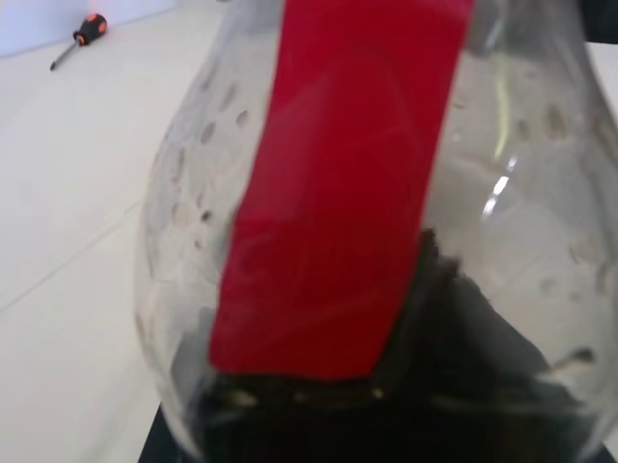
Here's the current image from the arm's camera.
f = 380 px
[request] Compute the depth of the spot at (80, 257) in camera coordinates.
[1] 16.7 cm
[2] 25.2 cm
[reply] 2
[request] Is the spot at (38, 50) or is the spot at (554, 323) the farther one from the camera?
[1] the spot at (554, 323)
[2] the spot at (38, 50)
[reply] 2
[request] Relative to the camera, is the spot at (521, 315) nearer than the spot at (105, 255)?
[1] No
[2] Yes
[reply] 2
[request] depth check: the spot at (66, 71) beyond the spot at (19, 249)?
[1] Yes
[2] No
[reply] 1
